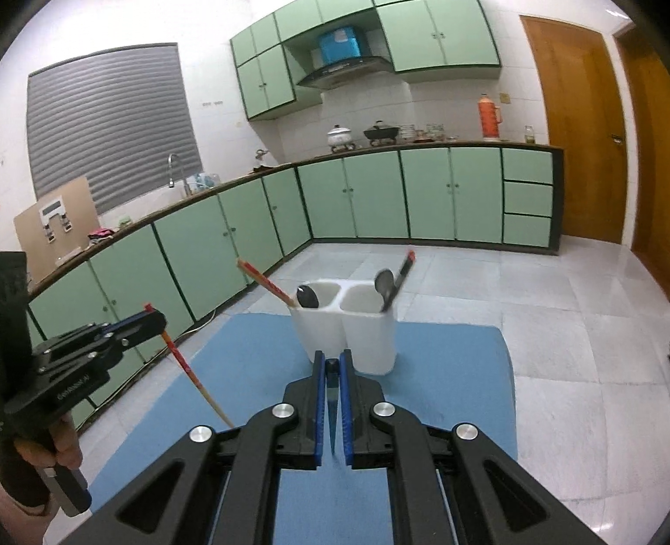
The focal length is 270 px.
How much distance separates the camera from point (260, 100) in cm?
215.4

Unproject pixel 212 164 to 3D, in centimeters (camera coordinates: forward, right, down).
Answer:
(208.7, -108.6, -97.9)

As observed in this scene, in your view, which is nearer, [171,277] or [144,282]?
[144,282]

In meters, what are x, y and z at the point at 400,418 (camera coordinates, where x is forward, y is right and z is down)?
(0.071, 0.020, 0.044)

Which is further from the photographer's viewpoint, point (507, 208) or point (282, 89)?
point (282, 89)

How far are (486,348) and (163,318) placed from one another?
17.19 inches

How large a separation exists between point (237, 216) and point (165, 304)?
0.776 m

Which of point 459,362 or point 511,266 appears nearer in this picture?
point 459,362

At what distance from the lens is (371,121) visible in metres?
2.228

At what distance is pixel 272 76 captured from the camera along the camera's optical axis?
196.2 cm

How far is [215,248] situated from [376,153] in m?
1.328

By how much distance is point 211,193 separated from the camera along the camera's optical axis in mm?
1558

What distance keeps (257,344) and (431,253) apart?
164.2 centimetres

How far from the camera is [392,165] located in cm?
184.2

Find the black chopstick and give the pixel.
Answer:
(333, 402)

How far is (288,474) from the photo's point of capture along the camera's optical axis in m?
0.251

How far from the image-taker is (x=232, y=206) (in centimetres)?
171.1

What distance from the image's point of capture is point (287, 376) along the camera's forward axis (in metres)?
0.412
